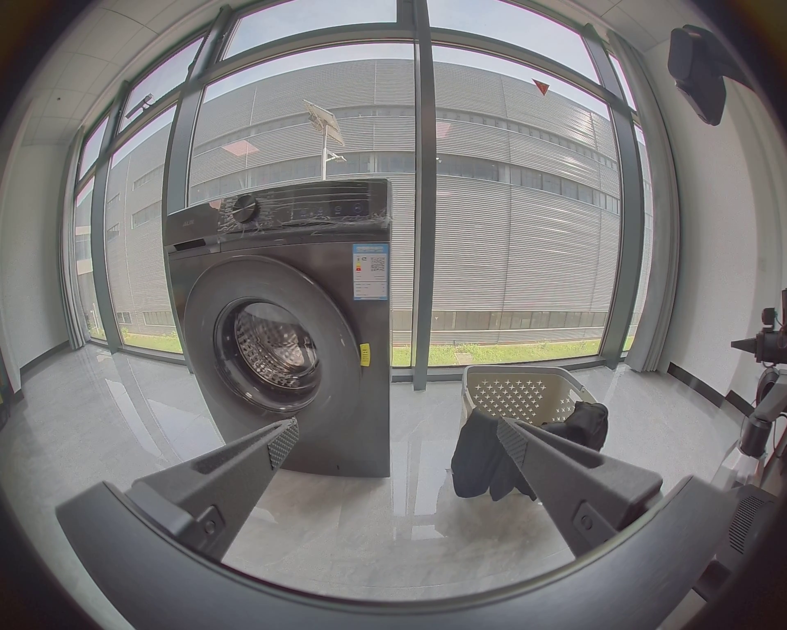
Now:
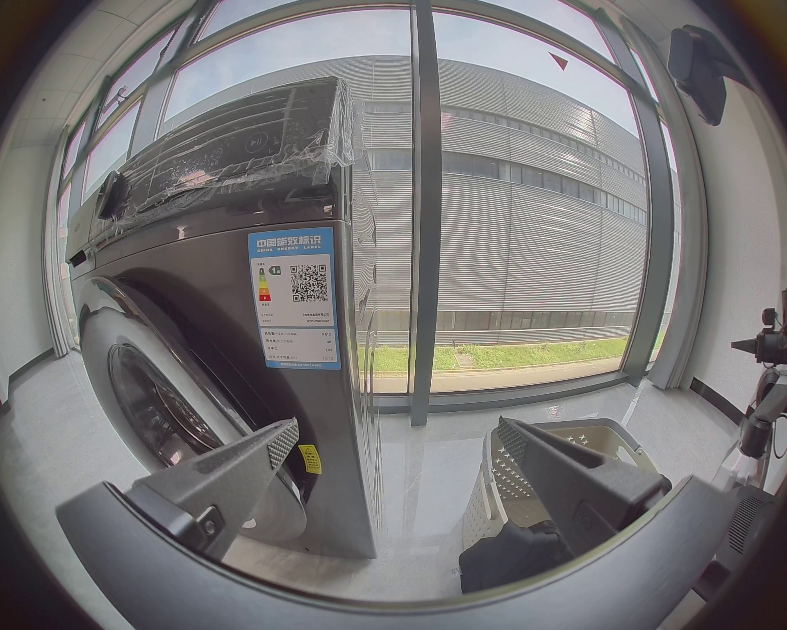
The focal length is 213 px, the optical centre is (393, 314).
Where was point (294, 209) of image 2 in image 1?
[373, 236]
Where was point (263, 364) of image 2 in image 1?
[352, 299]
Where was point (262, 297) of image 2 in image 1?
[357, 269]
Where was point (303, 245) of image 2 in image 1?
[376, 250]
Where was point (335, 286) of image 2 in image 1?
[387, 266]
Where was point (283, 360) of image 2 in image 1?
[362, 297]
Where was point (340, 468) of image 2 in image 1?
[379, 361]
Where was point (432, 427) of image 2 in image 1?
[431, 391]
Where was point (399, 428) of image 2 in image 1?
[404, 392]
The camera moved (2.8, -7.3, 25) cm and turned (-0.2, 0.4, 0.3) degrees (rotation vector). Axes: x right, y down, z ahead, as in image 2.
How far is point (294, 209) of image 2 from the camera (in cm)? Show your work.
Same point in image 1: (373, 236)
Lens distortion: too large to triangulate
Depth ≈ 12.9 cm
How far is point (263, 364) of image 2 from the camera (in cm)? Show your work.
Same point in image 1: (352, 299)
Lens distortion: too large to triangulate
Depth ≈ 16.3 cm
